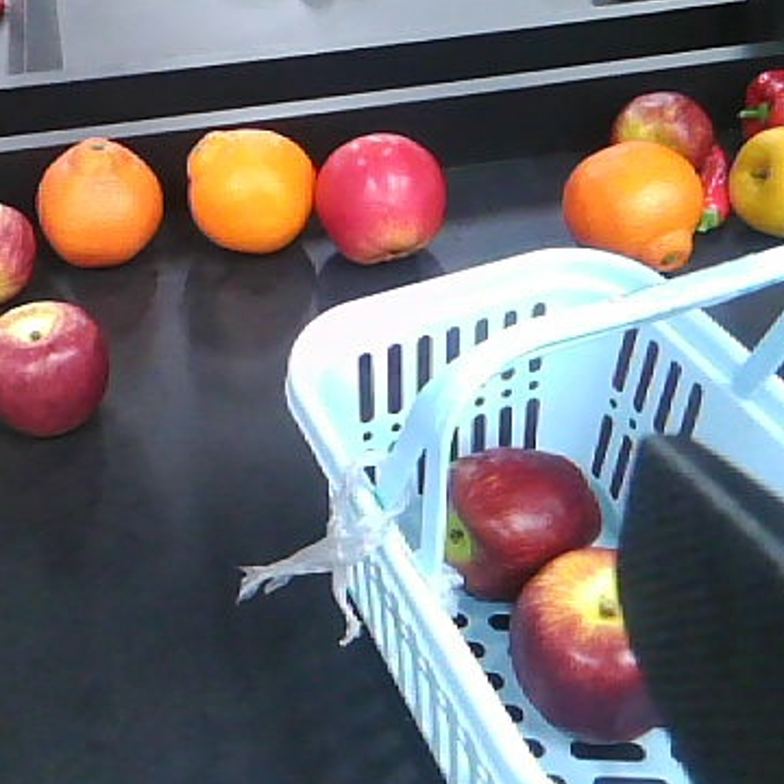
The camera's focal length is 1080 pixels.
From the basket at <589, 319>, which vertical direction in the image leads to the dark red apple? Say up or down.
down
Does pushing the gripper 9 cm ahead make its fingertips undershoot the basket at <589, 319>? (Y/N)
Y
Can you confirm whether the basket at <589, 319> is to the right of the gripper? (Y/N)
Y
If I nudge the gripper to the left, will it move toward the dark red apple? (Y/N)
N
If the gripper travels 50 cm the way it's pointing, do its fingertips pass the point level with the dark red apple? (Y/N)
Y
